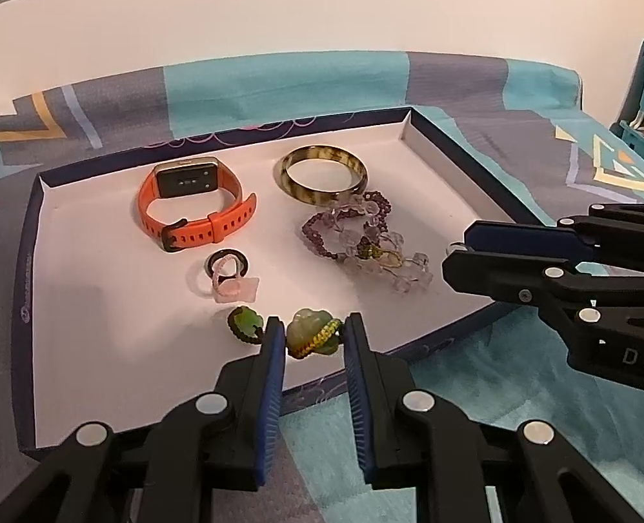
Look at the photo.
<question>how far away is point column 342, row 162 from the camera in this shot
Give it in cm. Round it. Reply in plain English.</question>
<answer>29 centimetres, roughly.</answer>
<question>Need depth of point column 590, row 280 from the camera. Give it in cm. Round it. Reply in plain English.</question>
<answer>11 centimetres or so.</answer>
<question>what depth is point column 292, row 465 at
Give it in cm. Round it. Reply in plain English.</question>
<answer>Approximately 15 centimetres.</answer>
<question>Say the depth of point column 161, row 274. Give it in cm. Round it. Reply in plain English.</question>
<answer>Close to 21 centimetres.</answer>
